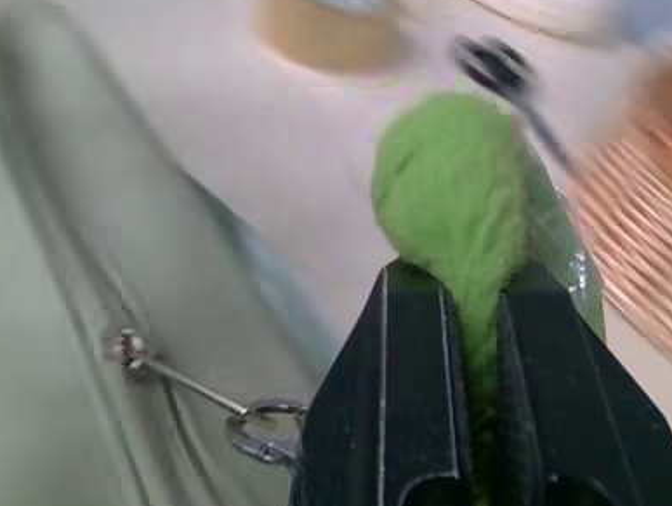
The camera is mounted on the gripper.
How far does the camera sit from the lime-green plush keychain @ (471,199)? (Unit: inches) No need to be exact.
3
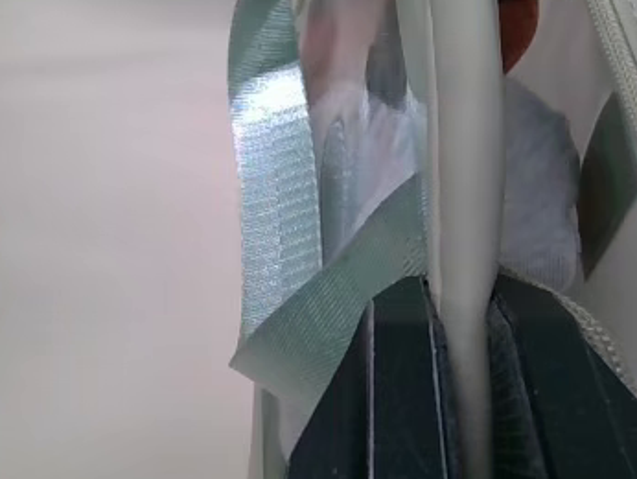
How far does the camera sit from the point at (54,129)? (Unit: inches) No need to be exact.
11
